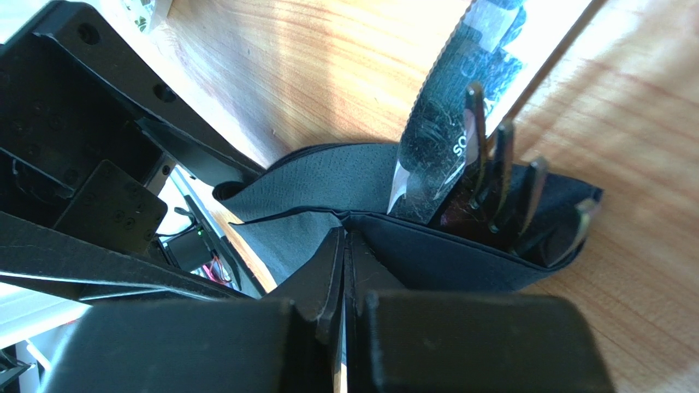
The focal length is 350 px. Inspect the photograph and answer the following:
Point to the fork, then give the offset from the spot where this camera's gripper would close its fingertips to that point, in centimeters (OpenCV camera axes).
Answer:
(502,184), offset (3.5, -1.9, -7.3)

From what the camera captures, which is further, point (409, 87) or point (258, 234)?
point (258, 234)

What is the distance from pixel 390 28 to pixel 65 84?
0.137m

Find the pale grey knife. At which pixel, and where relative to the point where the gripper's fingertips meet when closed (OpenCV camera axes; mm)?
[439,139], offset (24, -31, -63)

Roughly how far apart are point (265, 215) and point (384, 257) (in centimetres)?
7.7

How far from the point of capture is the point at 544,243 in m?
0.075

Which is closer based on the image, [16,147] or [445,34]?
[445,34]

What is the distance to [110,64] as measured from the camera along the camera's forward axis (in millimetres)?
142

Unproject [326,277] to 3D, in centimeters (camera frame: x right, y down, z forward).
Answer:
(-0.5, 2.1, 9.2)

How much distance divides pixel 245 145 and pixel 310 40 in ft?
0.407

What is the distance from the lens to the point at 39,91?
13.4 cm

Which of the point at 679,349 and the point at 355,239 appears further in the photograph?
the point at 355,239

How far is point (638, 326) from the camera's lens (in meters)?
0.069

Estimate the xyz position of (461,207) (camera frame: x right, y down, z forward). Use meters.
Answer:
(0.030, 0.003, 0.091)

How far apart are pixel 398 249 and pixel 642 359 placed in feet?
0.214

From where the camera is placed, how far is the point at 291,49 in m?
0.129

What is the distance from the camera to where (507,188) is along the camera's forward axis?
7.7 cm

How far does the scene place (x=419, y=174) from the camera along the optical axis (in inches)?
3.88

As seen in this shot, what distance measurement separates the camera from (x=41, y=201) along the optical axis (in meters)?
0.149
